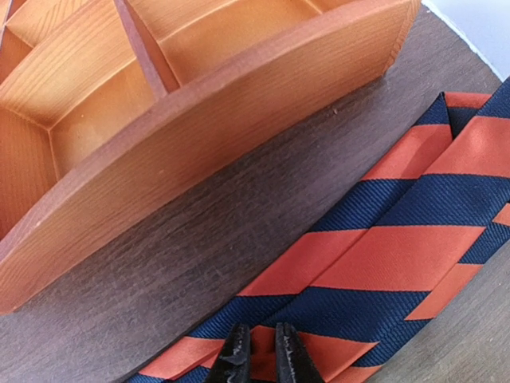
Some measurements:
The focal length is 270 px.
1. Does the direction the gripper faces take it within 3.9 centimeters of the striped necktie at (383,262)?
no
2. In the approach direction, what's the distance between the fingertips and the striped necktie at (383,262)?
The striped necktie at (383,262) is 6 millimeters ahead.
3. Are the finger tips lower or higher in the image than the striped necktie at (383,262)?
In the image, the finger tips appear lower than the striped necktie at (383,262).
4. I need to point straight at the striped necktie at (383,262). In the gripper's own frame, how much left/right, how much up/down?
Shift 43 millimeters right and 29 millimeters up.
